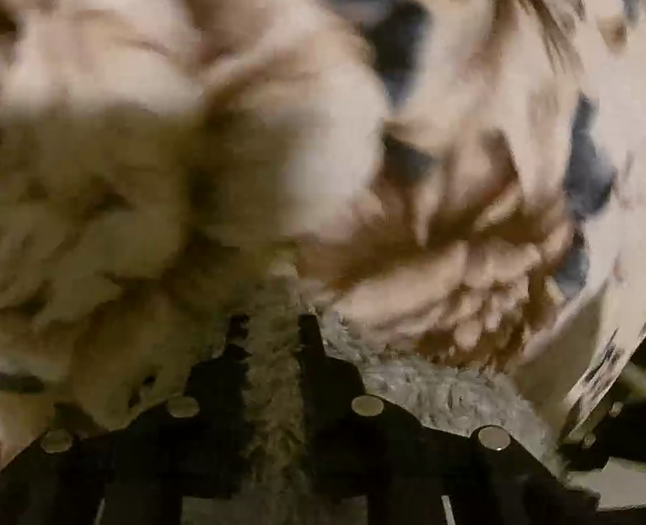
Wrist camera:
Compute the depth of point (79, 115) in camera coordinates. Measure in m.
The range from the camera to point (79, 115) is 0.089 m.

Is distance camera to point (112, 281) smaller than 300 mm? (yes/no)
Yes

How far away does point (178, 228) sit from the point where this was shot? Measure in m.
Along the camera's viewing axis, point (178, 228) is 0.113 m out.

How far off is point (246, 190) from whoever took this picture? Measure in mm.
From where the picture was taken, point (246, 190) is about 117 mm away.

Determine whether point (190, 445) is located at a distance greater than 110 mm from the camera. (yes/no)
No

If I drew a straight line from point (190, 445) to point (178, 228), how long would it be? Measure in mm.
The actual distance between point (190, 445) and point (178, 228) is close to 63 mm.

